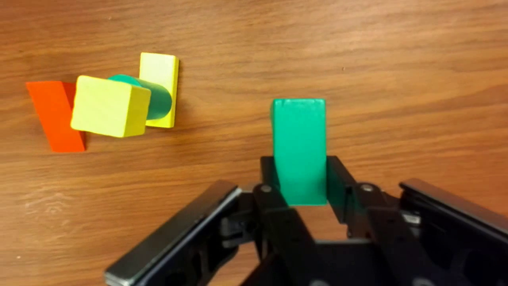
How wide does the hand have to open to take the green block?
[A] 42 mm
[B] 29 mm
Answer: B
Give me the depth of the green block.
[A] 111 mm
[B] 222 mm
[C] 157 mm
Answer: C
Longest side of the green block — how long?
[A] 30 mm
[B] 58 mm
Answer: B
